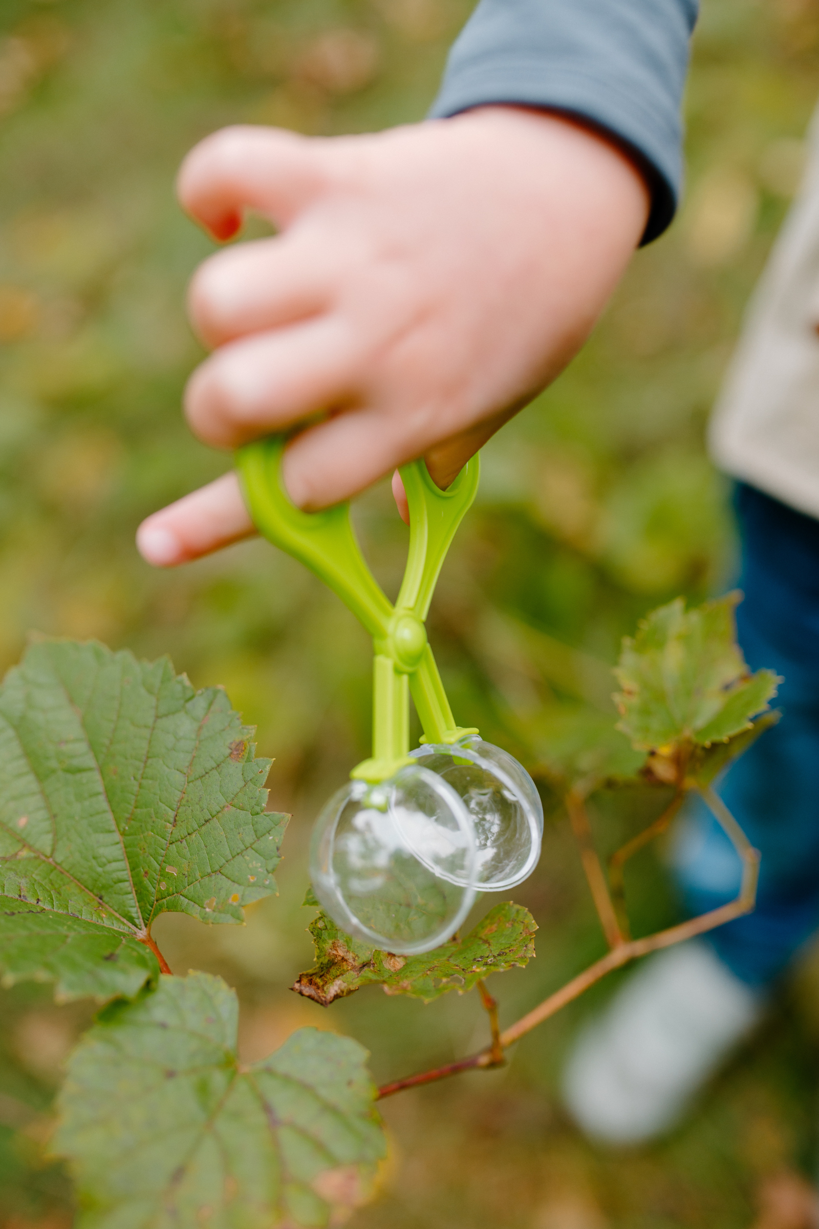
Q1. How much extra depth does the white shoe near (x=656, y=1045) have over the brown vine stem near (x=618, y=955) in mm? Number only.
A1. 280

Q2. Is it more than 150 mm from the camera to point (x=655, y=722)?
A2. Yes.

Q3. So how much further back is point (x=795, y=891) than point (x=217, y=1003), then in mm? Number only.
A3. 263

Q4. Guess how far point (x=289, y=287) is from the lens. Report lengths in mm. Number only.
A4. 213

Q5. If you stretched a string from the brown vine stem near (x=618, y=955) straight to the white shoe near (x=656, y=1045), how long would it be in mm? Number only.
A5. 308

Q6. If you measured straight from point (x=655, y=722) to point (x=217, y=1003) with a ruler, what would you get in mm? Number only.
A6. 110

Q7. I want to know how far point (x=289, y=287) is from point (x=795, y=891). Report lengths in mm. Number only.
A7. 368

